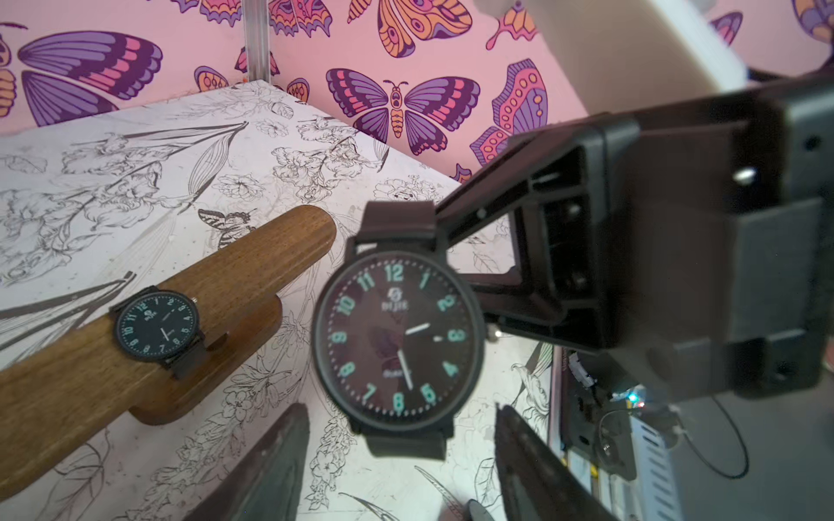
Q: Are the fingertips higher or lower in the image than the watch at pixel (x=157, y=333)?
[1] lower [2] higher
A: [1] lower
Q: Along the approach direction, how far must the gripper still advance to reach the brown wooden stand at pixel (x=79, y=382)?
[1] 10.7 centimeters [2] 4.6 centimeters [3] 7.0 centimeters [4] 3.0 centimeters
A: [2] 4.6 centimeters
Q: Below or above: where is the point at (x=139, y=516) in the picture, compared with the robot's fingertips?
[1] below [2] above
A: [1] below
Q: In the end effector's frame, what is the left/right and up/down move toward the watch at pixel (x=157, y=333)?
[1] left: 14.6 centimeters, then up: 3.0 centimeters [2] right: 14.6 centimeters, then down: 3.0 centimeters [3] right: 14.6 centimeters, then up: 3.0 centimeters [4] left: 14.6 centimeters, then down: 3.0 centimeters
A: [4] left: 14.6 centimeters, then down: 3.0 centimeters
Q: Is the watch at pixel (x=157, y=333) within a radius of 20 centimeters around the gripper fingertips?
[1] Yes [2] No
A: [1] Yes
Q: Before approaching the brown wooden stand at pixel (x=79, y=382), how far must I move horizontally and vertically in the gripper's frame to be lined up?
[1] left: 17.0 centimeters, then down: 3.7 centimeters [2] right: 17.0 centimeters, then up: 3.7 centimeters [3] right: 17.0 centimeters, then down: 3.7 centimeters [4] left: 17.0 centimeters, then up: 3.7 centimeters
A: [1] left: 17.0 centimeters, then down: 3.7 centimeters
